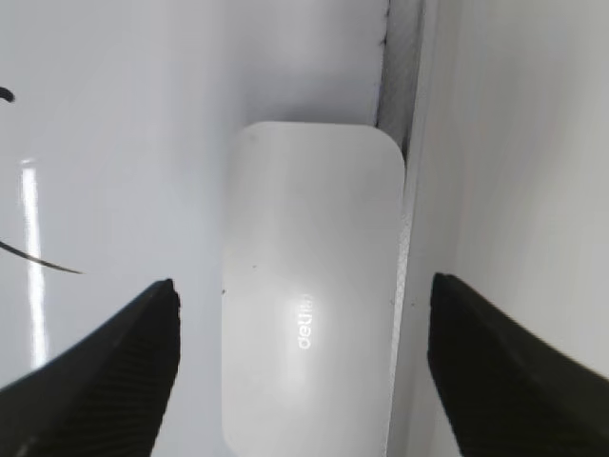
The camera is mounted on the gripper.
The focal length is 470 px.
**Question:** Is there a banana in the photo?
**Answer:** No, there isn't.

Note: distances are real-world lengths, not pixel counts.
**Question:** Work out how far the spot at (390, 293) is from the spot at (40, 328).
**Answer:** around 163 mm

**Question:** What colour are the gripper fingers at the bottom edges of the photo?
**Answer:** The gripper fingers are black.

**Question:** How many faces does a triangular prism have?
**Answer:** Five faces

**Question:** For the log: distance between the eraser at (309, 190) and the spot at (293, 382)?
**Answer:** around 78 mm

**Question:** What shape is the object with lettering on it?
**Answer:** A rectangle with rounded corners

